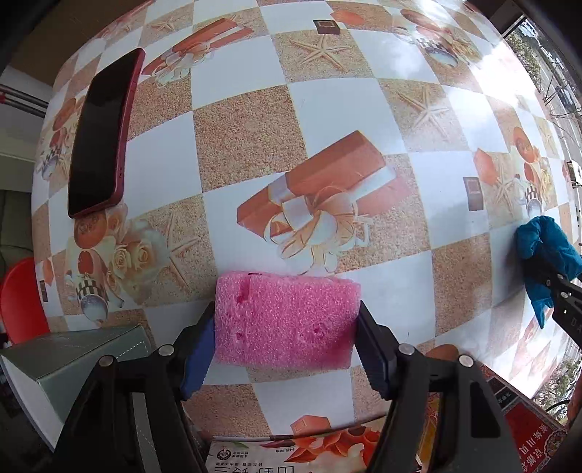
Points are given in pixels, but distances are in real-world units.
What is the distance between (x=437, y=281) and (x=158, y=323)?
189 millimetres

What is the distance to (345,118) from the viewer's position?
0.118 metres

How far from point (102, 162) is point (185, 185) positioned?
0.269ft

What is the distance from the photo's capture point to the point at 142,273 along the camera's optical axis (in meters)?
0.128

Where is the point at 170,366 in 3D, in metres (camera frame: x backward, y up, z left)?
(-0.064, -0.042, 0.041)

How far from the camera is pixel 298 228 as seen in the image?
123 millimetres

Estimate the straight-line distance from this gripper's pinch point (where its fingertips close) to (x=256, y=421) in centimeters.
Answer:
9.8

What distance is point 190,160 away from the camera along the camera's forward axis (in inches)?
4.85

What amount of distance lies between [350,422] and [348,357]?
8.9 centimetres

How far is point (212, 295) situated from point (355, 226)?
0.093 metres

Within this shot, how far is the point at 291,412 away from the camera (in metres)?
0.129

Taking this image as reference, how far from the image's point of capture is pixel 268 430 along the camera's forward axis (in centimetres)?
13.1

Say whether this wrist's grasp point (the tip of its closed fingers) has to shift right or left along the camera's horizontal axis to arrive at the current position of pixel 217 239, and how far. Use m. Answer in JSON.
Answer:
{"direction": "left", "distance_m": 0.039}

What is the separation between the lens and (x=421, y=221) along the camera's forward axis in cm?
11.9

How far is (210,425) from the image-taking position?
0.437 ft

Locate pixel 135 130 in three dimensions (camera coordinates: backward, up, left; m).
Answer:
(-0.123, 0.090, 0.114)

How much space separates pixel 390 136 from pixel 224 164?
0.105 m

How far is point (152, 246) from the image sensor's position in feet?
0.416

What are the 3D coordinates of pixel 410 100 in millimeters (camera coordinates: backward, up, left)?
(-115, 105, -89)

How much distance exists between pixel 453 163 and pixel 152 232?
210 millimetres

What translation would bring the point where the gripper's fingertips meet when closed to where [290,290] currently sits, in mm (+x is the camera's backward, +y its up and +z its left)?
(31, 16, -2)

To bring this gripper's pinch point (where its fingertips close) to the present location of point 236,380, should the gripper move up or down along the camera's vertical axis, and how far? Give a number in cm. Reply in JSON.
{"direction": "down", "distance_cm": 5.4}
